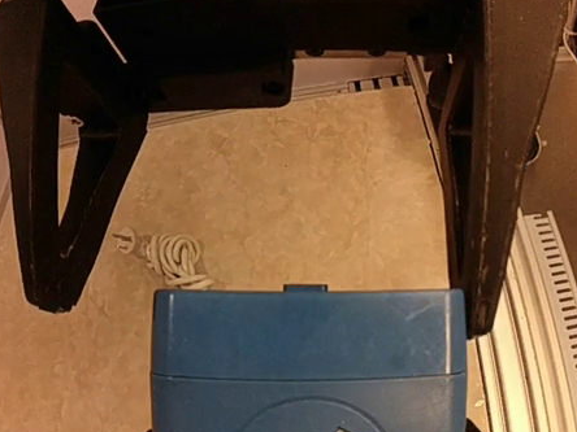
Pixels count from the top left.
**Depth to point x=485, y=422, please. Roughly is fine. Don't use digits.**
thirty-nine centimetres

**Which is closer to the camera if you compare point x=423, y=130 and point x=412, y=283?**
point x=412, y=283

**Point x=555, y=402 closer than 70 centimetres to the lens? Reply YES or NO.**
YES

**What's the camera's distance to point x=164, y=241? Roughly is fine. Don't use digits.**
fifty-nine centimetres

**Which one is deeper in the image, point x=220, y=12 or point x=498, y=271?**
point x=220, y=12

